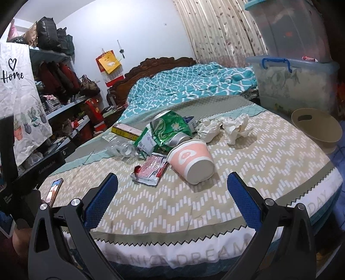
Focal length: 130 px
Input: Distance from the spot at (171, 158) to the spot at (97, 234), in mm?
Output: Approx. 221 millimetres
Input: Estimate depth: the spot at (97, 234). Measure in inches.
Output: Approx. 6.9 inches
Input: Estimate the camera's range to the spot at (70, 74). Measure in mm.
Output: Approx. 1423 millimetres
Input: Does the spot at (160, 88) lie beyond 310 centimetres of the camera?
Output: No
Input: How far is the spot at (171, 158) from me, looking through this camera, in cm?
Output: Approx. 26.5 centimetres
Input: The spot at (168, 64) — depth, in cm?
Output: Approx. 221.7 centimetres
